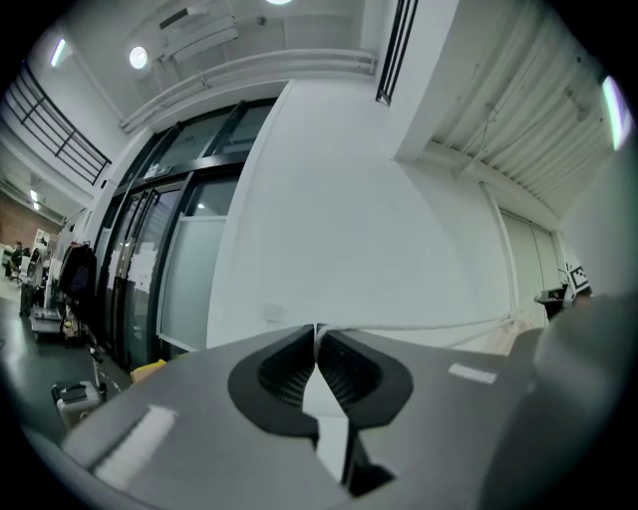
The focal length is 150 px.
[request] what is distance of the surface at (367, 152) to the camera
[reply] 1050 mm
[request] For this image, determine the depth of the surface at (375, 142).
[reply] 1094 mm
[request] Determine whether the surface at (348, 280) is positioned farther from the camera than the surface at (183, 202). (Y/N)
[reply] N
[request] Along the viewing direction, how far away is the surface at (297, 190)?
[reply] 935 mm
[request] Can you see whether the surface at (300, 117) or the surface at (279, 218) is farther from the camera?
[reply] the surface at (300, 117)
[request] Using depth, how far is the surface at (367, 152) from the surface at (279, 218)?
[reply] 889 mm
